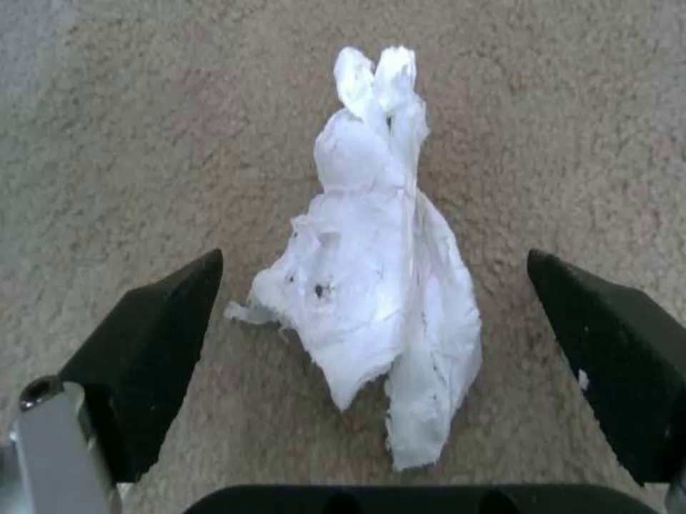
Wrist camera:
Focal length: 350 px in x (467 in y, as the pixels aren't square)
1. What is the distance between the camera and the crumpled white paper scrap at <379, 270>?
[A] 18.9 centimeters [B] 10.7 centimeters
[B] 10.7 centimeters
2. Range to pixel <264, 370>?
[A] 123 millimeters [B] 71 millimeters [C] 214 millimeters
[A] 123 millimeters
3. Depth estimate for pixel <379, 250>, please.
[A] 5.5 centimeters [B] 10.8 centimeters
[B] 10.8 centimeters
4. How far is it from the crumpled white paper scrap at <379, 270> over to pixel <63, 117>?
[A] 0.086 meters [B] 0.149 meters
[B] 0.149 meters
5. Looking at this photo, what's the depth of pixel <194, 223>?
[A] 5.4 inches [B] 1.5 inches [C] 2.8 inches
[A] 5.4 inches
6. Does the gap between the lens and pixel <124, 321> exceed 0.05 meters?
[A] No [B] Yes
[B] Yes
